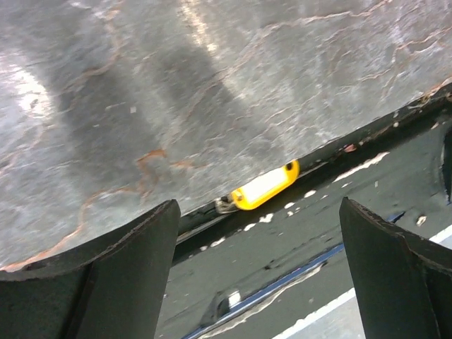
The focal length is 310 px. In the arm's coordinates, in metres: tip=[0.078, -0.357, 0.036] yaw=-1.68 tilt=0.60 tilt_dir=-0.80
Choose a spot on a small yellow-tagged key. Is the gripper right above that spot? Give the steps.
Small yellow-tagged key: at (251, 195)
Going straight down, the gripper lands at: (239, 184)
Offset right in the picture: about 0.008 m
Offset up in the picture: about -0.012 m
Picture right, in the arm's axes = (cos(yaw), sin(yaw)) = (cos(-1.68), sin(-1.68)) = (-0.109, -0.994)
Picture up, in the arm's axes = (-sin(yaw), cos(yaw)) = (0.994, -0.109)
Move = offset right * picture right + offset up * picture up = 0.008 * (-0.109, -0.994) + (-0.012) * (0.994, -0.109) = (-0.013, -0.007) m
Target = tip + move = (0.078, -0.357) + (-0.013, -0.007) = (0.065, -0.364) m
Length of the move = sqrt((-0.013)^2 + (-0.007)^2) = 0.015 m
Lined up (within 0.02 m)? 0.015 < 0.02, so yes
